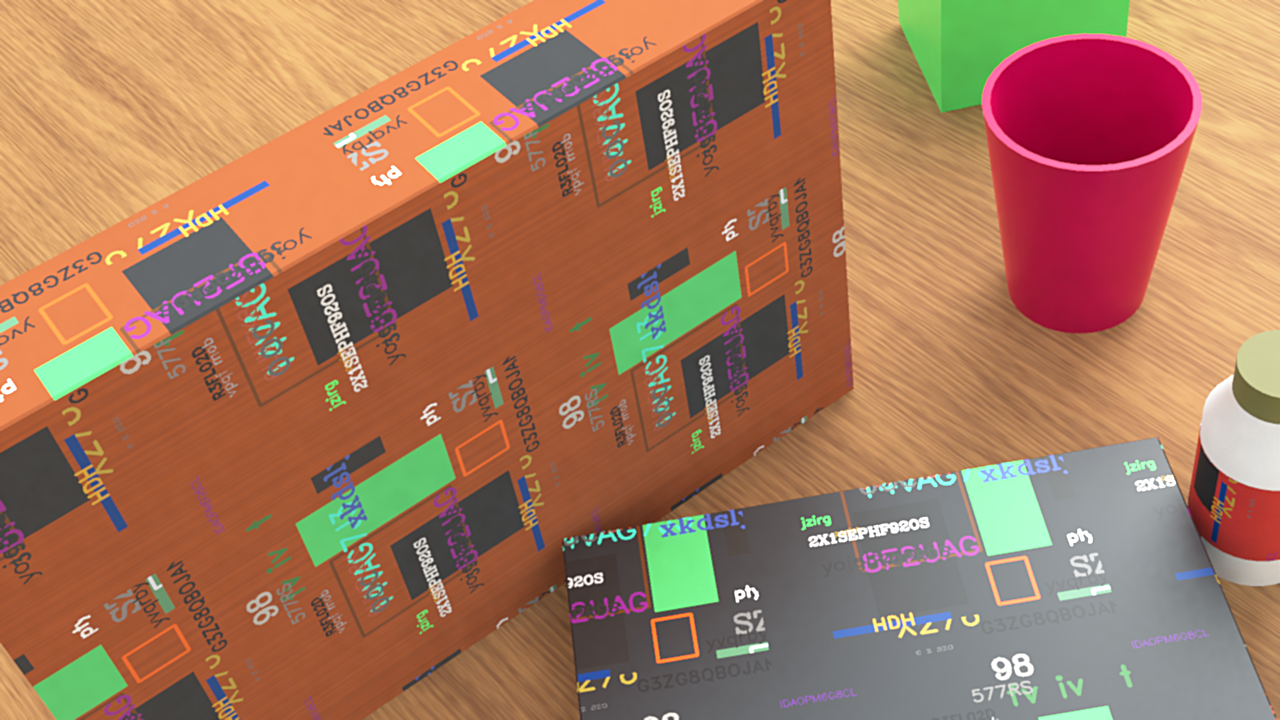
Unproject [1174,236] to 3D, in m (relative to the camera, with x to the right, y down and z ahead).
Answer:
(0.227, -0.052, 0.729)

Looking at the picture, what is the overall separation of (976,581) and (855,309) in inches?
6.54

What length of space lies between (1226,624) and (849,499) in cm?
13.5

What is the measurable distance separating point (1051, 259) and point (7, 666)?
0.431 meters

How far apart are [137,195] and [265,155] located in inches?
13.79

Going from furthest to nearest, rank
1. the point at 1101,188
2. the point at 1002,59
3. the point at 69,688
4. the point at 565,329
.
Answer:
the point at 1002,59 → the point at 1101,188 → the point at 565,329 → the point at 69,688

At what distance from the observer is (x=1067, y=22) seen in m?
0.773

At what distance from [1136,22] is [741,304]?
32.5 cm

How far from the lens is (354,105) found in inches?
20.68

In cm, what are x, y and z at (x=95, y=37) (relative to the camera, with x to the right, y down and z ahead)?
(-29.6, -17.5, 93.4)

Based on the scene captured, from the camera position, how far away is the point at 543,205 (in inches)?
20.77

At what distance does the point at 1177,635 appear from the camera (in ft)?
1.863

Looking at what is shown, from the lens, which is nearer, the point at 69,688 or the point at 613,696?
the point at 69,688

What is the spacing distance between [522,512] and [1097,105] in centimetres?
28.5

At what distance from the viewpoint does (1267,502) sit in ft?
1.882

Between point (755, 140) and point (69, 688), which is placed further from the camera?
point (755, 140)

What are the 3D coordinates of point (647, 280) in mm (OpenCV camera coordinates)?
(3, -27, 578)

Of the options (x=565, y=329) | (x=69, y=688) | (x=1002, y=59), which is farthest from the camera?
(x=1002, y=59)

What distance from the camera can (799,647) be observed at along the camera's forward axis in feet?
1.916

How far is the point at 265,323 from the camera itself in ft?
1.597

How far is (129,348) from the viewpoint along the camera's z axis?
46.6 cm

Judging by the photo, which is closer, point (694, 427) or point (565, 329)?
point (565, 329)

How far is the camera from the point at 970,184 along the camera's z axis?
76.7 centimetres
